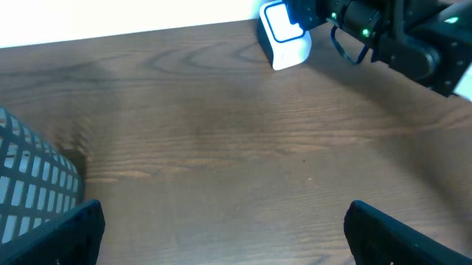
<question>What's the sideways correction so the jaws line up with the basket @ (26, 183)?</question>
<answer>Laterally, the basket @ (26, 183) lies away from the gripper tips by 22.4 centimetres to the left.</answer>
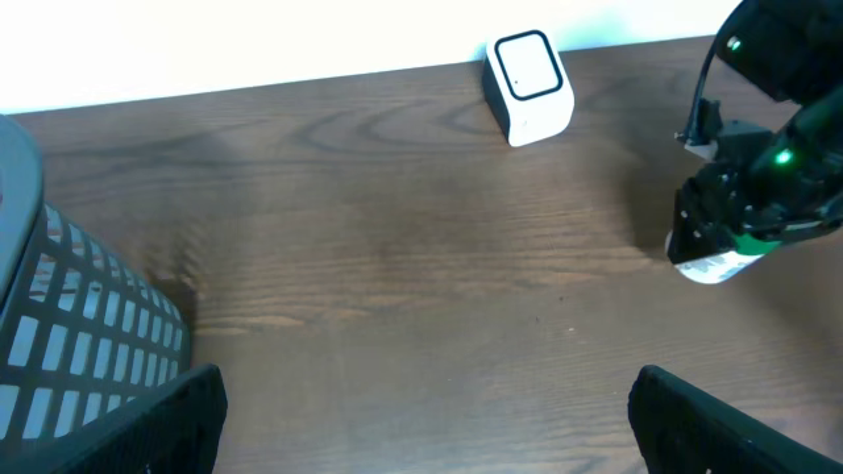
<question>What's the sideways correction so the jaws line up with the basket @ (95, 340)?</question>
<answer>Laterally, the basket @ (95, 340) lies away from the gripper tips by 22.4 centimetres to the left.</answer>
